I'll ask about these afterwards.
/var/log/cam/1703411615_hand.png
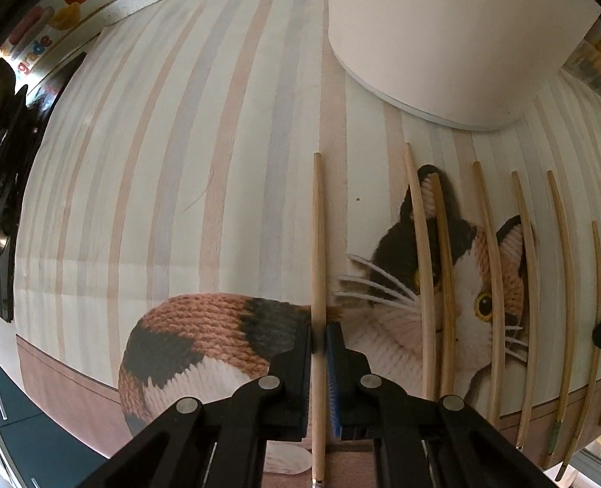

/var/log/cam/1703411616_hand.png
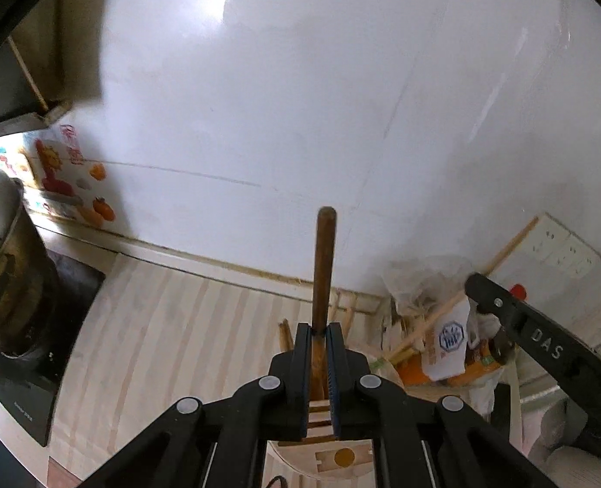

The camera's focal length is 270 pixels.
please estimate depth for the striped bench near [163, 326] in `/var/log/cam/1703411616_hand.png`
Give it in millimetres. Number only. 399
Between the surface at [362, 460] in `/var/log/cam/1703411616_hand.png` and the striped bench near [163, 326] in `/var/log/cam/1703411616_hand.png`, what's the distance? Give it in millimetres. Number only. 375
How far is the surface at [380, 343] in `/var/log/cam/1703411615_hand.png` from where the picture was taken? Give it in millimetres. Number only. 118
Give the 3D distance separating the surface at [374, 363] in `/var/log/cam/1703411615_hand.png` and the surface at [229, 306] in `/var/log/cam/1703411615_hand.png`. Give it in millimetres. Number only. 79
